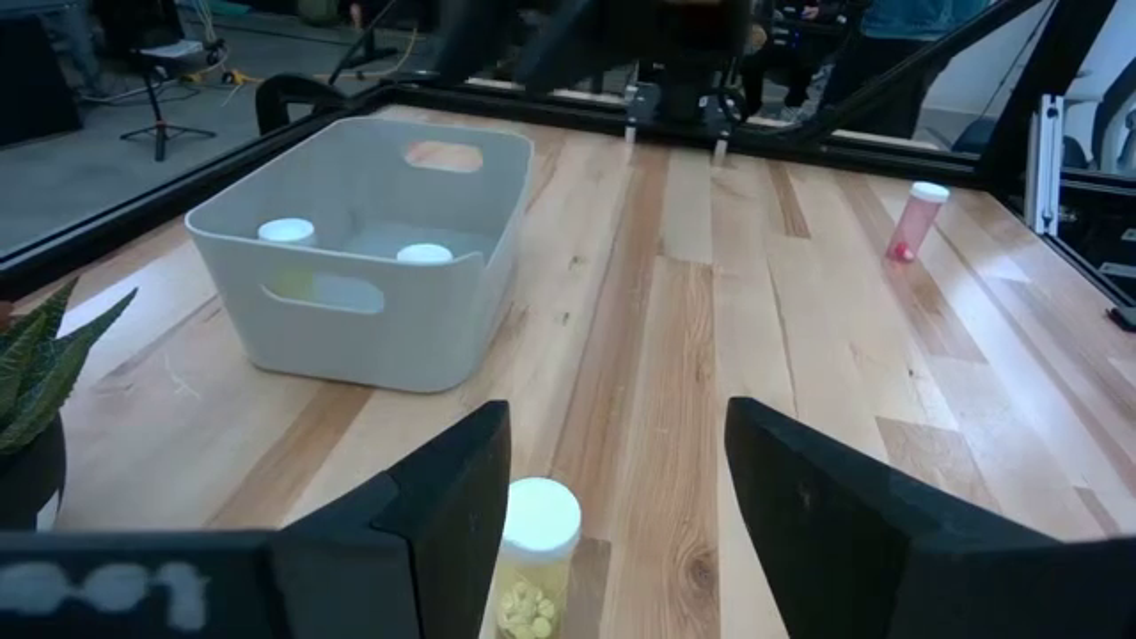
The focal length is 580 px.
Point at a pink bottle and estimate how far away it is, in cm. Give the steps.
Location: (929, 194)
Edges: (896, 259), (933, 184)
Size in pixels = √((933 - 896)² + (259 - 184)²) = 84 px
Physical size ≈ 6.6 cm
Depth = focal length × physical size / size in pixels = 580 × 6.6 / 84 = 45.6 cm
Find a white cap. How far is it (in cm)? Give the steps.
Location: (542, 513)
Edges: (537, 561), (547, 480)
Size in pixels = √((547 - 537)² + (561 - 480)²) = 82 px
Physical size ≈ 2.6 cm
Depth = focal length × physical size / size in pixels = 580 × 2.6 / 82 = 18.4 cm
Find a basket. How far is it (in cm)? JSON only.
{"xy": [352, 316], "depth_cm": 27.1}
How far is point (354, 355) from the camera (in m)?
0.29
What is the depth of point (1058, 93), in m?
0.61
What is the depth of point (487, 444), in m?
0.09
